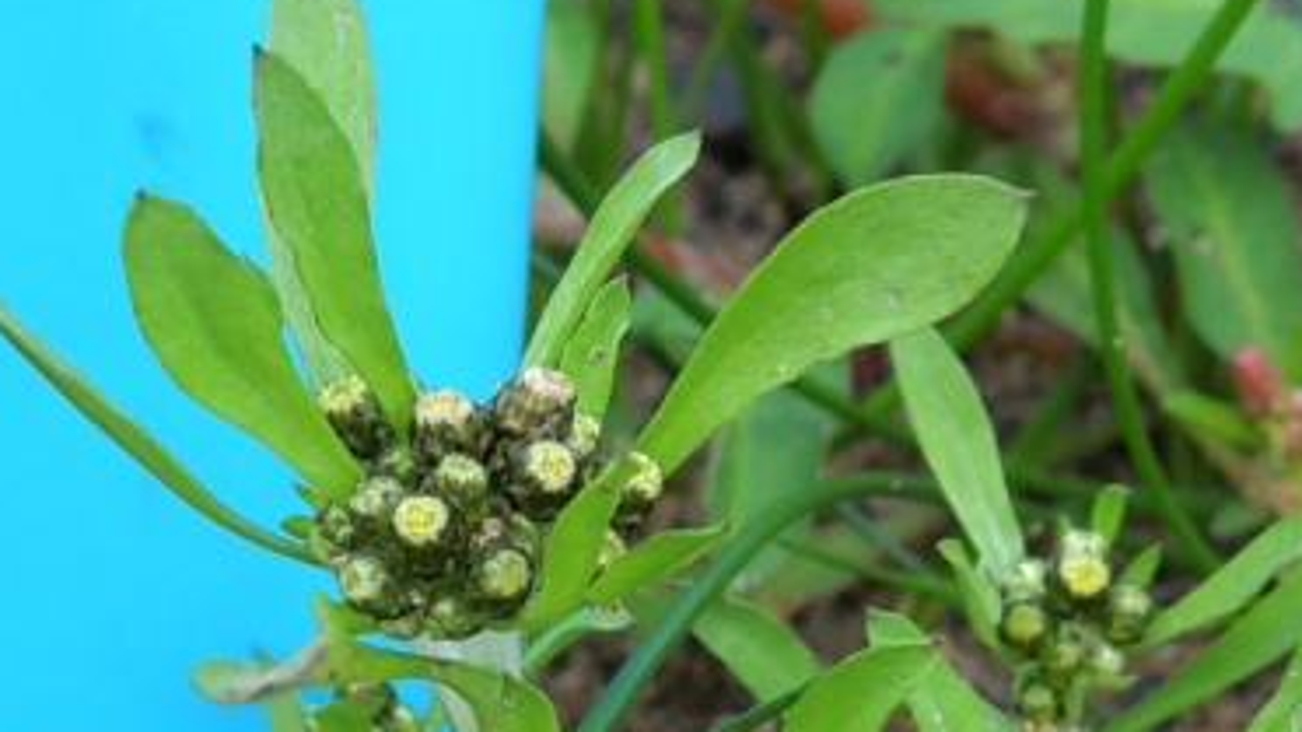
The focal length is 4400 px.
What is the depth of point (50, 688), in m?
0.220
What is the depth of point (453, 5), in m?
0.207
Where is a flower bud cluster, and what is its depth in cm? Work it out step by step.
Position in the image: (460, 499)
Opposite edges: (327, 562), (596, 436)
Size in pixels = sqrt((596 - 327)^2 + (562 - 436)^2) = 297 px
Actual size ≈ 1.2 cm
Distance from the camera = focal length * actual size / size in pixels = 4400 * 1.2 / 297 = 17.8 cm
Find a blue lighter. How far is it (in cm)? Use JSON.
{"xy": [120, 54], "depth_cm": 20.6}
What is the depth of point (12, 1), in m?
0.205
